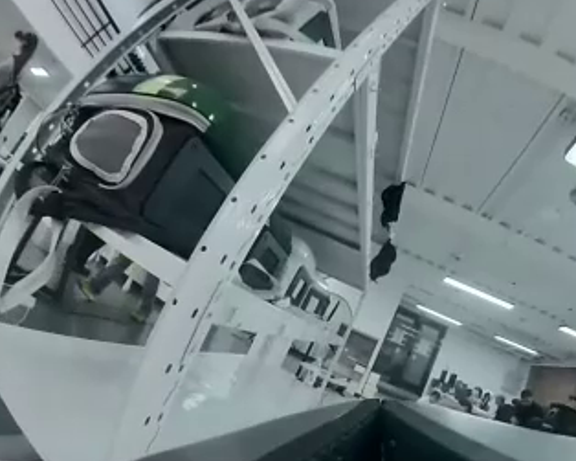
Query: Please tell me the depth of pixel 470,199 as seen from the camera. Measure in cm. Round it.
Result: 249 centimetres
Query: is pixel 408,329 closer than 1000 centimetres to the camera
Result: yes
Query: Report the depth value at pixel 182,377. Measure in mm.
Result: 281 millimetres
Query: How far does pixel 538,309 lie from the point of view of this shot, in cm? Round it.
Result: 328 centimetres
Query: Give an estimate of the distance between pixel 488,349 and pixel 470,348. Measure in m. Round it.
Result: 0.42 metres
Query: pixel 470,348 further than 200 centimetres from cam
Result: yes
